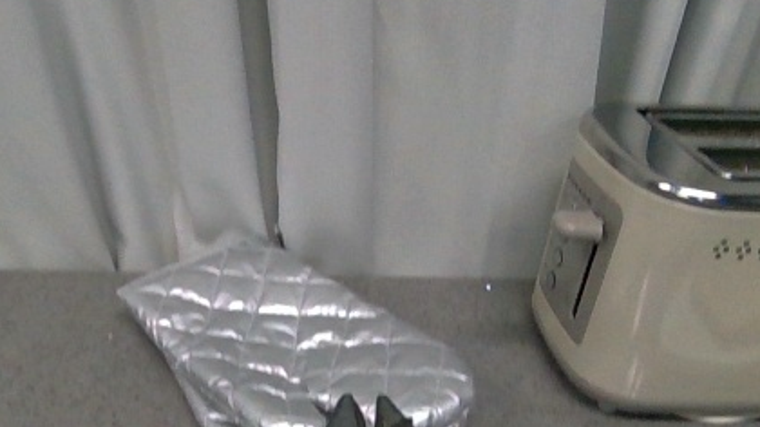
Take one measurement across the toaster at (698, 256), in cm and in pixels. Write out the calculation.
Real size ≈ 22.5 cm
Opposite edges: (698, 109), (698, 417)
Apparent size = 417 − 109 = 308 px
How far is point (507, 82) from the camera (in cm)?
57.5
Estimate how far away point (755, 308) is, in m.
0.457
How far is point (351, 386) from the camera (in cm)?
48.5
